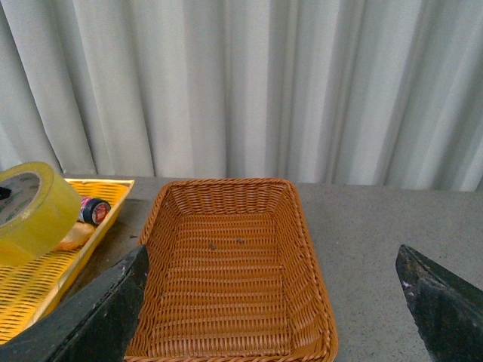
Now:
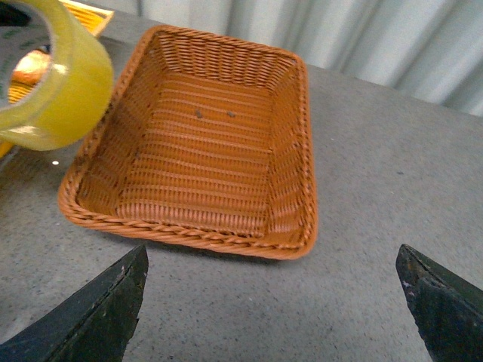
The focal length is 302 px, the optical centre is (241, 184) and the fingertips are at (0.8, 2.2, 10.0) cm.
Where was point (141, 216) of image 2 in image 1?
[171, 354]
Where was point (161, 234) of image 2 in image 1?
out of view
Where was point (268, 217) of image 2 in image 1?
[291, 332]
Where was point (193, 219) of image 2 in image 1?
[220, 348]
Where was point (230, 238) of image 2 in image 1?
[255, 359]
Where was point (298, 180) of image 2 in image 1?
[310, 289]
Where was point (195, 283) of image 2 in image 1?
out of view
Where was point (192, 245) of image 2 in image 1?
out of view
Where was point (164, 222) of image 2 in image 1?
[193, 355]
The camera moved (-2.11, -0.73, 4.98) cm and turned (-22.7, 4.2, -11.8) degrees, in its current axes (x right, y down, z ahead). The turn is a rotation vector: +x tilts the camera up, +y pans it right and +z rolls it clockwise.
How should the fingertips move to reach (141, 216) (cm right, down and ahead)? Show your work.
In image 1: (171, 354)
Lens distortion: small, but the parallax is too slight for a reliable depth
Estimated depth ~ 31.7 cm
Right of the camera = (x - centre x) * depth / focal length = (141 - 241) * 31.7 / 302 = -10.5 cm
Down from the camera = (y - centre y) * depth / focal length = (216 - 184) * 31.7 / 302 = 3.4 cm
Offset = (right, down, depth) - fingertips = (-10.5, 3.4, 31.7) - (0.8, 2.2, 10.0) = (-11.3, 1.2, 21.7) cm
Is that point where the fingertips would close? no
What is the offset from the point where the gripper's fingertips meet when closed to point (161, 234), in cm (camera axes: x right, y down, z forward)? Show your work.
In image 1: out of view, so can't triangulate
Estimated depth ~ 25.5 cm
Right of the camera = (x - centre x) * depth / focal length = (161 - 241) * 25.5 / 302 = -6.8 cm
Down from the camera = (y - centre y) * depth / focal length = (234 - 184) * 25.5 / 302 = 4.2 cm
Offset = (right, down, depth) - fingertips = (-6.8, 4.2, 25.5) - (0.8, 2.2, 10.0) = (-7.6, 2.0, 15.5) cm
Is that point where the fingertips would close? no
